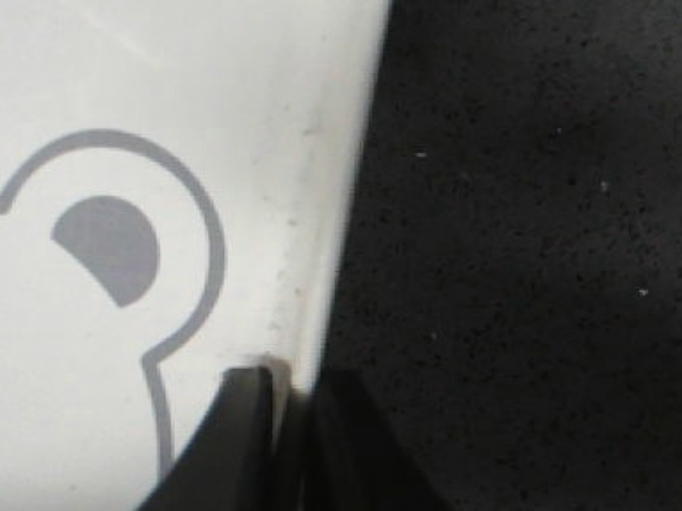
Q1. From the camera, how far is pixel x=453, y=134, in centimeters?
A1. Looks like 26cm.

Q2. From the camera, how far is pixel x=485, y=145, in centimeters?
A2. Looks like 26cm.

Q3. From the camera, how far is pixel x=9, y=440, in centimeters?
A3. Looks like 14cm.

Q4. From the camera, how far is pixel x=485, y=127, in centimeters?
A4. Looks like 26cm.

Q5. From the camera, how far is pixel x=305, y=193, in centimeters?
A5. Looks like 13cm.

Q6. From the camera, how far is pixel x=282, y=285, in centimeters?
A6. Looks like 13cm.

